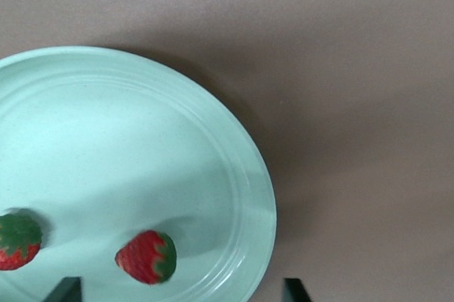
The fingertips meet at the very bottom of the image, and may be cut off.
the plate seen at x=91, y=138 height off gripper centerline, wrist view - 7 cm up
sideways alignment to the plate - 5 cm left
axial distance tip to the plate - 4 cm
